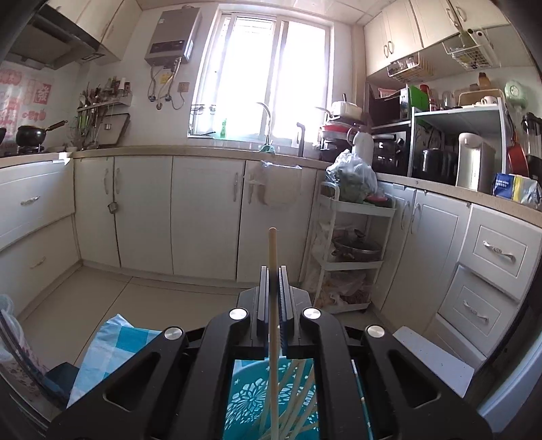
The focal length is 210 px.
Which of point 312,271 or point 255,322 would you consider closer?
point 255,322

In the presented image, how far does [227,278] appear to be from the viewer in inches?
44.97

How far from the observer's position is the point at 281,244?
1.118 metres

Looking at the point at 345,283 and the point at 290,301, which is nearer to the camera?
the point at 290,301

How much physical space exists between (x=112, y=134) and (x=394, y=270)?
2.036m

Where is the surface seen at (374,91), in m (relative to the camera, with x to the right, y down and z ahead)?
(0.873, -1.082, 1.335)

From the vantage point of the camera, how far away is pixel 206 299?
41.68 inches

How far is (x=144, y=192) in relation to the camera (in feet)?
3.088

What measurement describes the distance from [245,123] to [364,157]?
0.915 meters

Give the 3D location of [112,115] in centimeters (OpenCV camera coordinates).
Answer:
(-123.1, -82.3, 113.5)

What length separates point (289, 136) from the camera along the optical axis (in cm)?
155.0

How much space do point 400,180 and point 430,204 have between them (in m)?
0.231

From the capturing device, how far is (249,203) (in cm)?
103.4

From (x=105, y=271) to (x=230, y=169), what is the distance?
107.2 centimetres

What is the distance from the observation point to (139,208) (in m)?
0.958

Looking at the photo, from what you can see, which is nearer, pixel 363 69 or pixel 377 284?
pixel 377 284

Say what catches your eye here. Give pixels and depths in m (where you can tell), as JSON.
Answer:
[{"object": "pale wooden chopstick", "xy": [273, 250]}, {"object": "teal cut-out holder", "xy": [247, 399]}, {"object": "white trolley", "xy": [352, 244], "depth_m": 0.964}]
